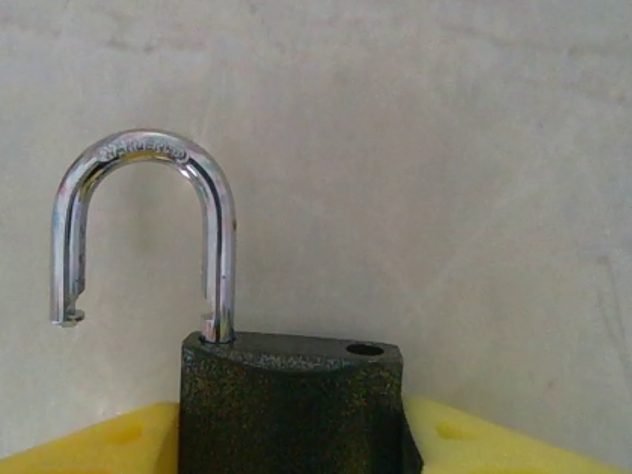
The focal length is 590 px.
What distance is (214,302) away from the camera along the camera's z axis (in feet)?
0.282

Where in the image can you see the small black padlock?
(290, 435)

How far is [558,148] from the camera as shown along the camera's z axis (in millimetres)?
90

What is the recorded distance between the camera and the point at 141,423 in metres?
0.082

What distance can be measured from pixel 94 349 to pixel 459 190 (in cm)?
6.7

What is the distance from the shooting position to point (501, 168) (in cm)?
9.1

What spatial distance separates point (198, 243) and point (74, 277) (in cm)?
2.1

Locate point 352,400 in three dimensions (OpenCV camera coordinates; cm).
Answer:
(0.5, 2.2, 8.1)

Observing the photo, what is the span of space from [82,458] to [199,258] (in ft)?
0.118

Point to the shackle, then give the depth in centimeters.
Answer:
(219, 243), 8.5 centimeters

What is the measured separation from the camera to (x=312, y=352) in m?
0.084

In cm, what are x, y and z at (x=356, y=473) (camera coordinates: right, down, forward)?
(0.5, 3.1, 8.1)

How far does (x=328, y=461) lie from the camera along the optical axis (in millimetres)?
80

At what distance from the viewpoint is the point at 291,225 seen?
0.095 metres

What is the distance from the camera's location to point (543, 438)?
0.097 metres

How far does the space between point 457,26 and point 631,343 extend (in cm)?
5.5
